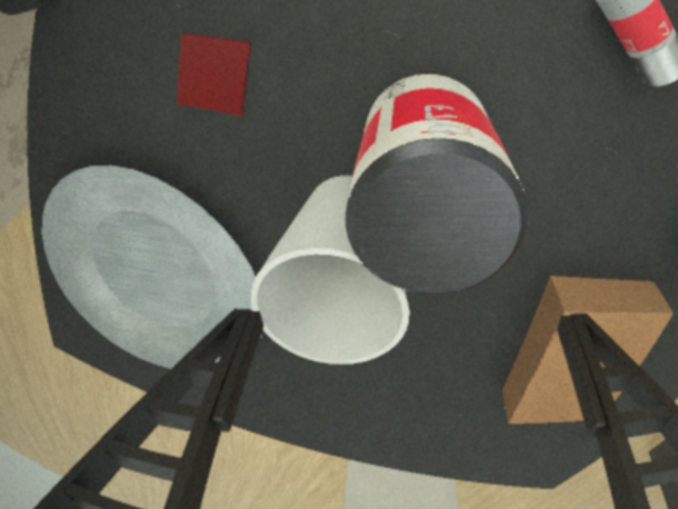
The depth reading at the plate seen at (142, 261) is 348 mm.
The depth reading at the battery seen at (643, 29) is 164 mm.
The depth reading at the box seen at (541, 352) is 308 mm.
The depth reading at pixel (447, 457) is 494 mm.
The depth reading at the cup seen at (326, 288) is 279 mm.
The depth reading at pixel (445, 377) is 392 mm.
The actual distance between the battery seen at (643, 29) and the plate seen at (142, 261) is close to 393 mm.
